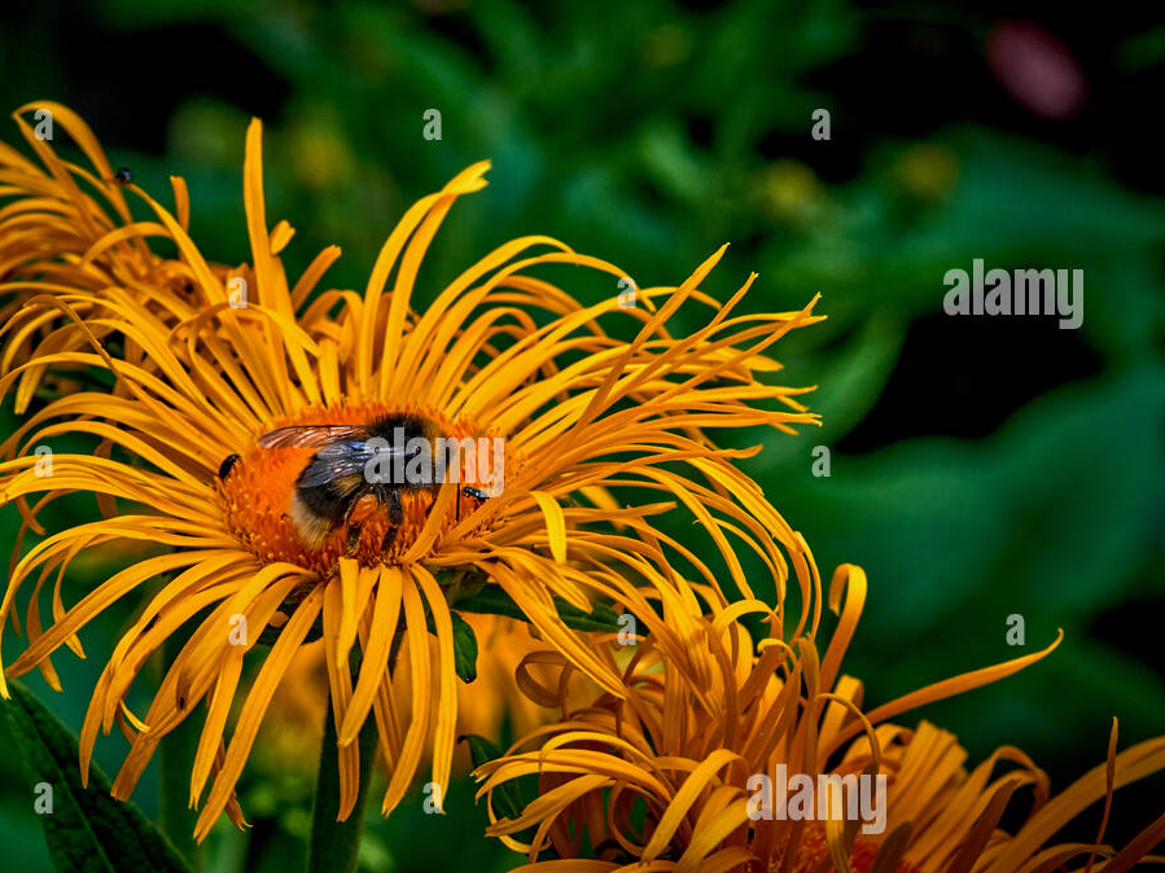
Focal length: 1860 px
Q: Which object has the greater depth, the point at (923, 553) or the point at (228, 396)?
A: point at (923, 553)
Q: Tell me the distance from the viewpoint to the point at (341, 334). Measure in cm. Digits only.
A: 19.8
Q: Can you tell how far the wilted orange flower seen at (366, 566) is from the camera, in cm? Digits only.
A: 17.5
Q: How far is the flower center disc seen at (364, 510) from me, looking through this camera, in cm? Digits only.
A: 17.8
